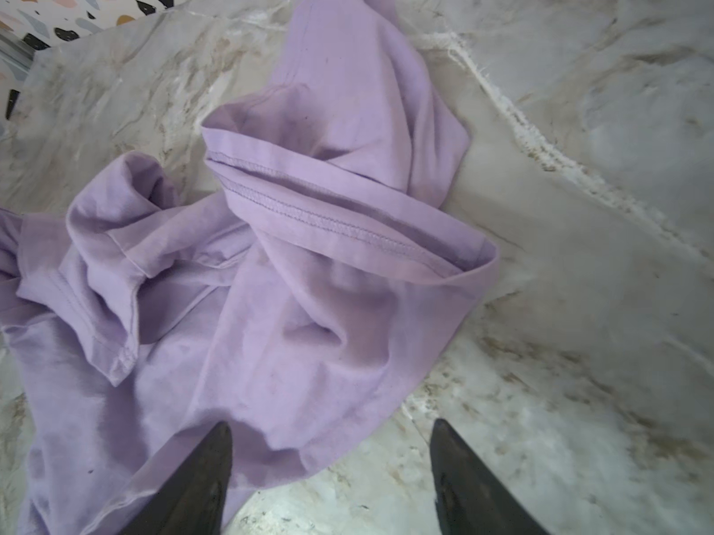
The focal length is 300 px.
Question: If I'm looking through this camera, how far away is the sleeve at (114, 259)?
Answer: about 180mm

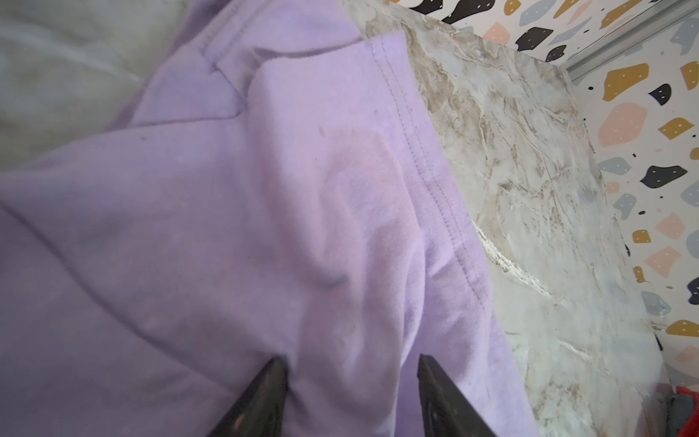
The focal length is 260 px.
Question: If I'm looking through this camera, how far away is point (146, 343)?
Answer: about 77mm

